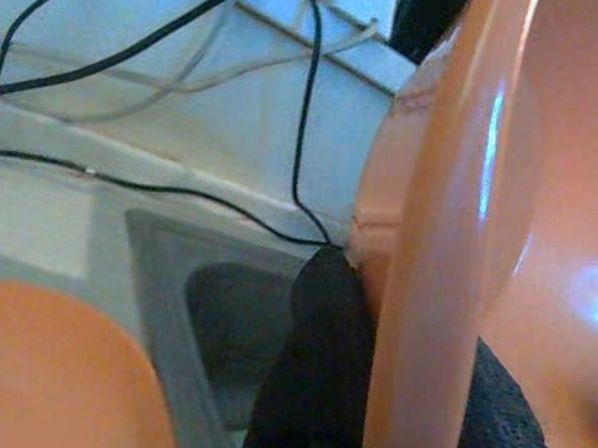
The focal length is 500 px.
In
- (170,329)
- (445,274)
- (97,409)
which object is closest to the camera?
(445,274)

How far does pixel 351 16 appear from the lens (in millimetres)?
472

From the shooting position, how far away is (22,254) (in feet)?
1.030

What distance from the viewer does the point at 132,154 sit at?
0.492m

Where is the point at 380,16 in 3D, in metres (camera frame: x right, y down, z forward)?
(0.078, -0.199, 0.479)

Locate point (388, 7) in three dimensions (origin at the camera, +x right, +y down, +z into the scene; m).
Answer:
(0.086, -0.207, 0.479)

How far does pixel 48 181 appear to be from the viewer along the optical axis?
42.4 cm

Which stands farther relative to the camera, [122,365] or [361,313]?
[122,365]

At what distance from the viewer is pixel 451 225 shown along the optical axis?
56 mm

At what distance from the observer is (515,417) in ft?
0.199

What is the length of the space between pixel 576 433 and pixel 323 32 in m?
0.417

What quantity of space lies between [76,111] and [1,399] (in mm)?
323

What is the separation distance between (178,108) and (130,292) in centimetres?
22.5

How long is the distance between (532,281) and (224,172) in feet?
1.354

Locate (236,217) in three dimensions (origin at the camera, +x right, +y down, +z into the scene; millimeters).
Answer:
(-69, -5, 547)

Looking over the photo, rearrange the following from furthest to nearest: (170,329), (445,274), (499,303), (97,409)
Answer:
(170,329) → (97,409) → (499,303) → (445,274)

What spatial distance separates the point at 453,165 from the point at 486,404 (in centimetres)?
3.1

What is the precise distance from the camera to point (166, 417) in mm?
219

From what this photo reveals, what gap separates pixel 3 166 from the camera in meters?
0.408

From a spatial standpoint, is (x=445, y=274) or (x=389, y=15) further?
(x=389, y=15)

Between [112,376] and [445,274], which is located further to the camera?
[112,376]

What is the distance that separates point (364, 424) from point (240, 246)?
0.439m

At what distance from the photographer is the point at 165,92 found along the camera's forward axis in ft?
1.569
